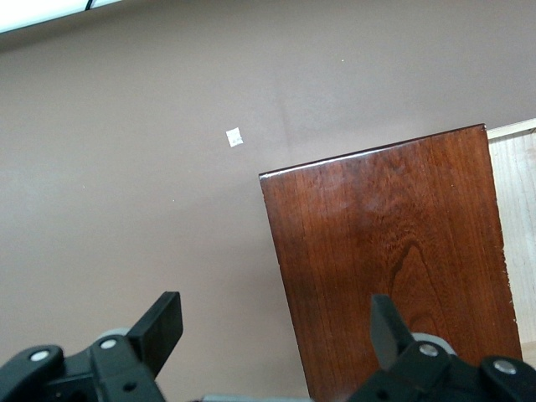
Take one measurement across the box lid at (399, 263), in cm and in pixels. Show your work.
Physical size ≈ 25.3 cm
Edge pixels: (284, 290), (502, 240)
Size in the image = √((502 - 284)² + (290 - 240)²) = 224 px
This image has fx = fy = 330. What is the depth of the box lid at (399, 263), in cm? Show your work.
Distance = focal length · physical size / size in the image = 330 · 25.3 / 224 = 37.3 cm
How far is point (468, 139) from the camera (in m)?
0.35
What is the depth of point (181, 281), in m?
0.62
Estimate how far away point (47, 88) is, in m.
0.61
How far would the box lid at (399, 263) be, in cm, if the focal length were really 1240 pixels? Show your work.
Distance = focal length · physical size / size in the image = 1240 · 25.3 / 224 = 140.1 cm
